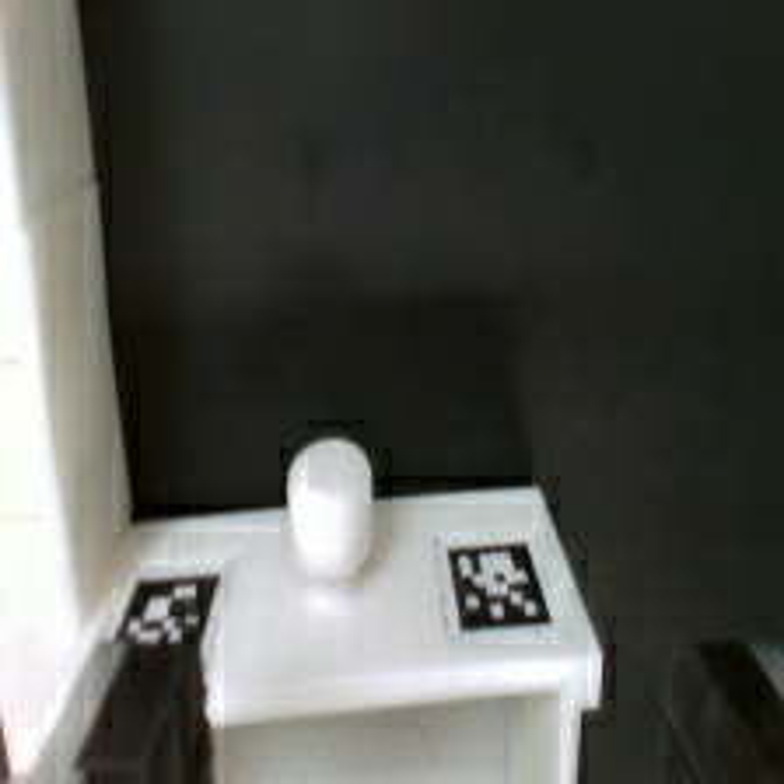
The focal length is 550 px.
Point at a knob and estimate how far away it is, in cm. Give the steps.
Position in the image: (330, 505)
Edges: (288, 507), (372, 507)
Span in the image = 372 − 288 = 84 px
Physical span ≈ 1.8 cm
Distance = focal length × physical span ÷ span in the image = 550 × 1.8 ÷ 84 = 11.8 cm
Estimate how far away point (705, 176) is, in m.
0.140
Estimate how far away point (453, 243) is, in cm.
14.0
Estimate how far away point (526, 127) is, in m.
0.135
